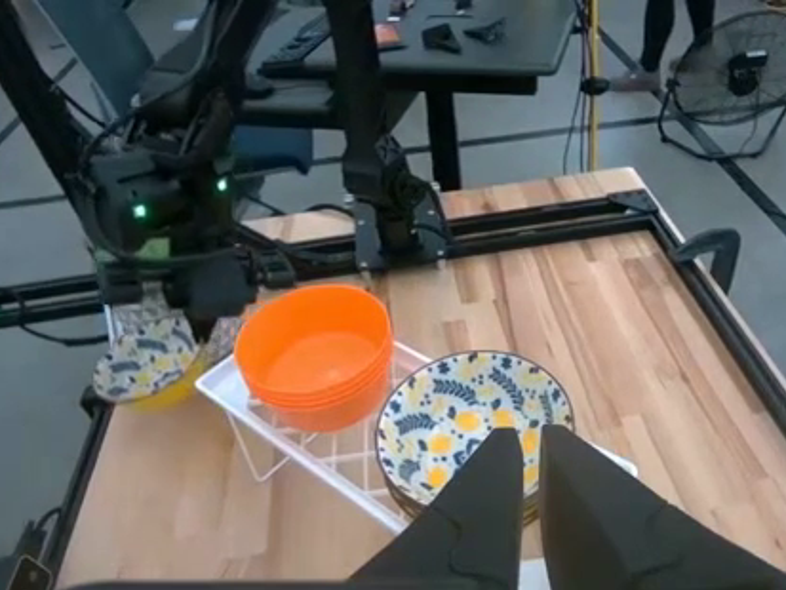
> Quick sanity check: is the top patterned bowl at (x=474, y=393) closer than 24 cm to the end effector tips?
no
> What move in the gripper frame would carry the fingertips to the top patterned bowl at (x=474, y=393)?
left 0.9 cm, down 12.6 cm, forward 29.7 cm
